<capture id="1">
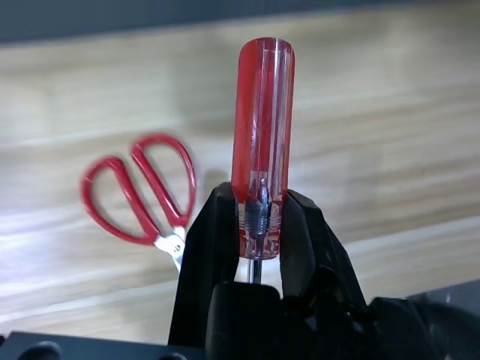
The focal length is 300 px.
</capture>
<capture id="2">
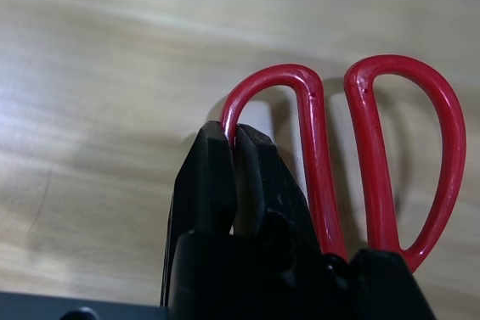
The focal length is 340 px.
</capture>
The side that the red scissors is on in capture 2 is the right.
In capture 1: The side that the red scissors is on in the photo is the left.
